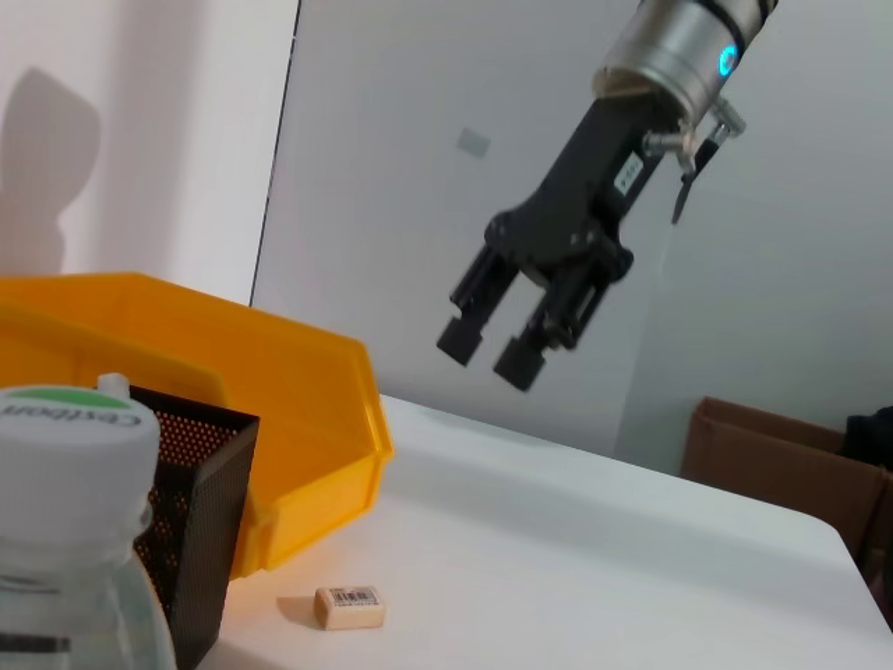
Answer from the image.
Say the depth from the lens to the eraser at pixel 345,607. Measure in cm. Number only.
42.2
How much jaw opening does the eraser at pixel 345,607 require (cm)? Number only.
2.0
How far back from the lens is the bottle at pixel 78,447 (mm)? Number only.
137
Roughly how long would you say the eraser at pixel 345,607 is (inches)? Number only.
1.3
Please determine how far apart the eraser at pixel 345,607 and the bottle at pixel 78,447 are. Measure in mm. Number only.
308
